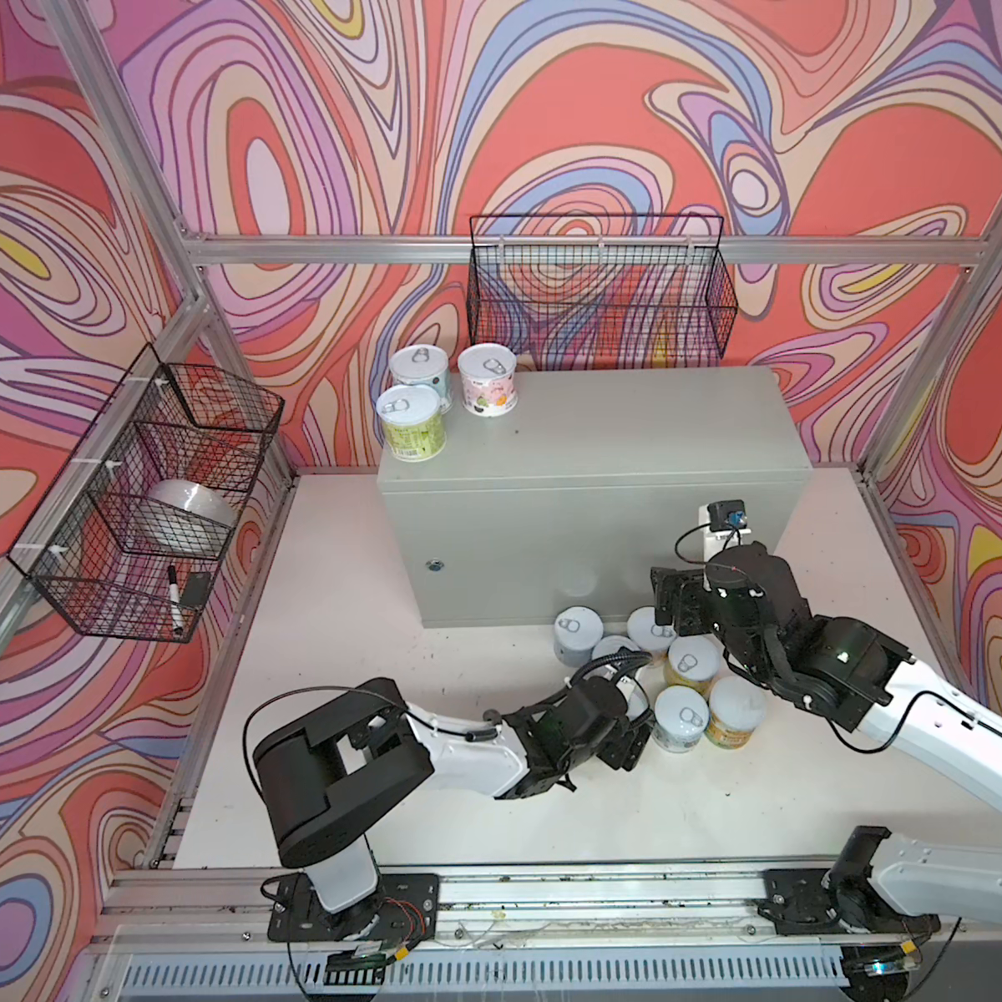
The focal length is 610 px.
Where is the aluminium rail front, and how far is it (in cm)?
(529, 909), 76.2 cm
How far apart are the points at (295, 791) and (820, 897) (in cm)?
65.4
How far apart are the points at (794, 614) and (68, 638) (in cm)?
79.7
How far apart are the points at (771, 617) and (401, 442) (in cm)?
45.8
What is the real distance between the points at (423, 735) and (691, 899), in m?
0.49
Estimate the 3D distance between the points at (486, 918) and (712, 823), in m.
0.31
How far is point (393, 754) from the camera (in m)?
0.47
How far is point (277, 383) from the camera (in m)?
1.11
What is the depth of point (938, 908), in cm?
58.6
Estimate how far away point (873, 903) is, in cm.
64.8
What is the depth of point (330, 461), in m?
1.26
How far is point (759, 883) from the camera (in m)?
0.78
